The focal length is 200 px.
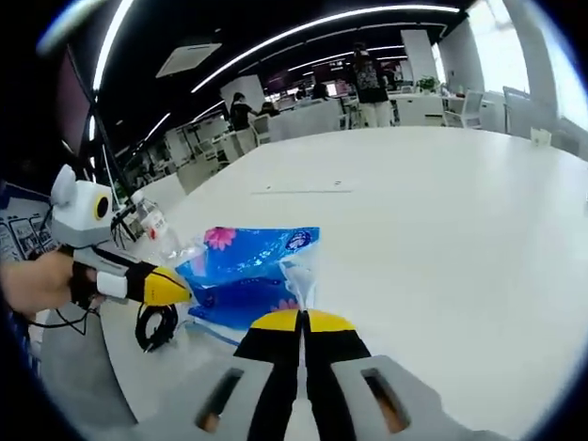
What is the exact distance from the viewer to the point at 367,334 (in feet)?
0.546

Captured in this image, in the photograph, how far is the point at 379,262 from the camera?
234mm

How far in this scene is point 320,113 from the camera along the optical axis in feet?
3.292

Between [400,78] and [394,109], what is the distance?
2560 mm

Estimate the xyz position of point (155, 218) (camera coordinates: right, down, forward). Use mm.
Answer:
(-313, -5, 370)

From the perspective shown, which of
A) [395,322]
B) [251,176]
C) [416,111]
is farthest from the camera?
[416,111]

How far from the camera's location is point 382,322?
171 millimetres

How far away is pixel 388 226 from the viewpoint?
0.924ft

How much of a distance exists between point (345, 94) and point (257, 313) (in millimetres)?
3445

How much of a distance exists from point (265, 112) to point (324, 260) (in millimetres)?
3087

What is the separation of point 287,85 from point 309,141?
2.887m

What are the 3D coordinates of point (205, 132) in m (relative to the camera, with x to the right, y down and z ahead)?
(-2.620, -2.603, 5.016)

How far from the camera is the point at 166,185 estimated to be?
1.870m

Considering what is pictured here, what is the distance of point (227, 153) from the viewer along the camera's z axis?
4244 millimetres

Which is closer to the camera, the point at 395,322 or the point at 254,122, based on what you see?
the point at 395,322

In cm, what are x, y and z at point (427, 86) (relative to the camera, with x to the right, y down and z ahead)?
(207.0, -213.5, 203.4)

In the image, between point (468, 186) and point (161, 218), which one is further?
point (161, 218)

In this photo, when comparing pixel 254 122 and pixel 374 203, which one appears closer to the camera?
pixel 374 203

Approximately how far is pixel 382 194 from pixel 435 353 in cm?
29.6

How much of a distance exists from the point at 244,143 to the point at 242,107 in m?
0.716

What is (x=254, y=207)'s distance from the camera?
476 millimetres

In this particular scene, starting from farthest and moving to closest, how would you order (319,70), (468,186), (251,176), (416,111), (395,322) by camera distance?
1. (319,70)
2. (416,111)
3. (251,176)
4. (468,186)
5. (395,322)

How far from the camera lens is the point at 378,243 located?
262 mm
